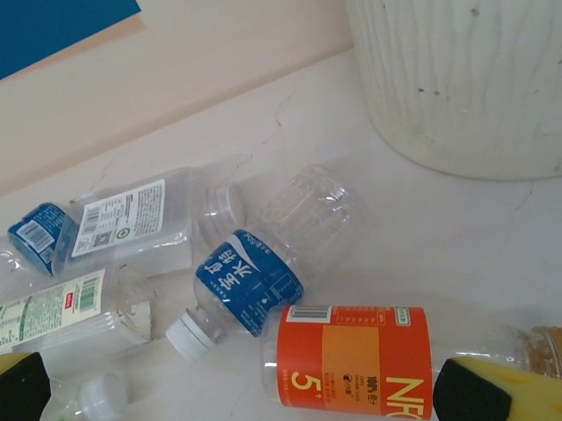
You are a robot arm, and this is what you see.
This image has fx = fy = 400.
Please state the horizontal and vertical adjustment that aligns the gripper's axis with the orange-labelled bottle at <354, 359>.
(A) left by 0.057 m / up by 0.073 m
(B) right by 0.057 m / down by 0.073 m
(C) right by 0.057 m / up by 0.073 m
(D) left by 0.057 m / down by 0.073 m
(B)

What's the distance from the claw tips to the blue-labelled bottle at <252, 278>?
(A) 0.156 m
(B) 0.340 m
(A)

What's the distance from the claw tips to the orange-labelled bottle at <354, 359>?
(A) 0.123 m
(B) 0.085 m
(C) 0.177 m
(A)

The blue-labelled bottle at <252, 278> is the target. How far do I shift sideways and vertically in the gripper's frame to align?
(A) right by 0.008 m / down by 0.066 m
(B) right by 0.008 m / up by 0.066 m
(A)

